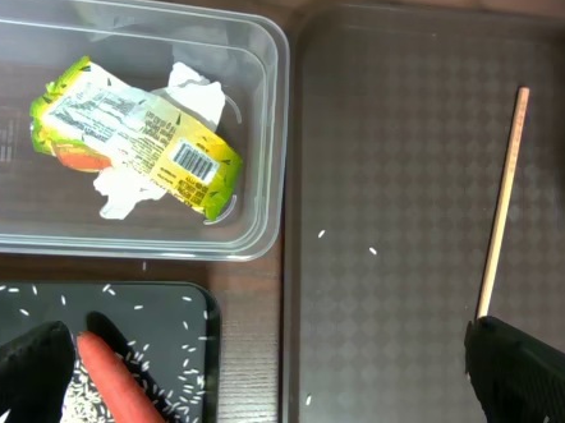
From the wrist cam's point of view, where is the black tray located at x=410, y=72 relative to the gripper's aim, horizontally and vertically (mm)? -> Move the gripper 115 millimetres to the right and 12 millimetres up.
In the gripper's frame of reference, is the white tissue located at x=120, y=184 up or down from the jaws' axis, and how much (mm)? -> The up/down offset of the white tissue located at x=120, y=184 from the tool axis, in the gripper's frame, is 50 millimetres down.
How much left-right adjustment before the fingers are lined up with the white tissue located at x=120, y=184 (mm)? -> Should be 104 millimetres to the left.
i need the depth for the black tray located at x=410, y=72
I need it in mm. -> It's roughly 338 millimetres from the lens.
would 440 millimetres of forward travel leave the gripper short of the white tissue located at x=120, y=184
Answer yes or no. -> No
